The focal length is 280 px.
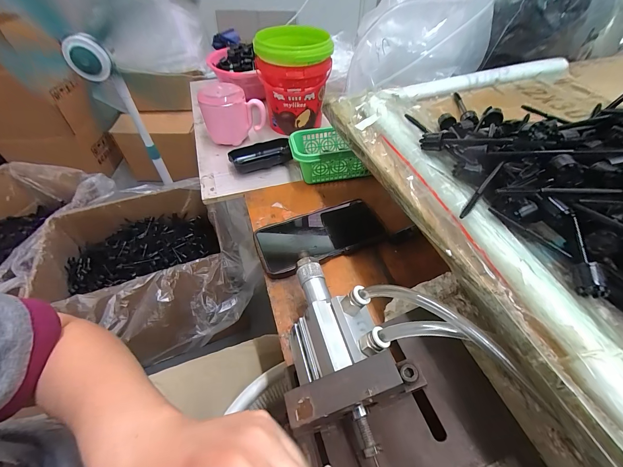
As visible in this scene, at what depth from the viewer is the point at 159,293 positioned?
62.1cm

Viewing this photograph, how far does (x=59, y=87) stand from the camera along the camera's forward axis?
1303 millimetres

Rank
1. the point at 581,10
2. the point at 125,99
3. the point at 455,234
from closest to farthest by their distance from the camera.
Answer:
1. the point at 455,234
2. the point at 581,10
3. the point at 125,99

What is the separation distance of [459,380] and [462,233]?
0.114m

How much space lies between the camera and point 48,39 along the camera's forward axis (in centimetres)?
94.3

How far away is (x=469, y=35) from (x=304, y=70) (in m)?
0.243

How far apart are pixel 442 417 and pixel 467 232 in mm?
133

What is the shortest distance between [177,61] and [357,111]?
1.421 meters

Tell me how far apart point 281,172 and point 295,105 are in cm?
13.2

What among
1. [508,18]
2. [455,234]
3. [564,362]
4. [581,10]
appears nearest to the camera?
[564,362]

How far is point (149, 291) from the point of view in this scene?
24.47 inches

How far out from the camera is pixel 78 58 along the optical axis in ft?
2.413

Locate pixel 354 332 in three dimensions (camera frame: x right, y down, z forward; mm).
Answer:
(30, 70, 193)

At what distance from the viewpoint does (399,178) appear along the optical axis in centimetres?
24.0

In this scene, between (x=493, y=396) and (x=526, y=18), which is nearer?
(x=493, y=396)

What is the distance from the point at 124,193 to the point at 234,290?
492 millimetres

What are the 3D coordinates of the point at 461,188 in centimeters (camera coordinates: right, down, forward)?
(11.1, -3.3, 20.4)

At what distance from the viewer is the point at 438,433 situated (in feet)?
0.634

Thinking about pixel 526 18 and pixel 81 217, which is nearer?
pixel 526 18

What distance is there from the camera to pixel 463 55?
41.5 centimetres

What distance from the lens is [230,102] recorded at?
46.9 centimetres

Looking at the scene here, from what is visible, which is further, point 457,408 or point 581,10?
point 581,10

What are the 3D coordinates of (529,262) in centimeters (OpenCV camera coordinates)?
(12.5, 1.7, 15.8)
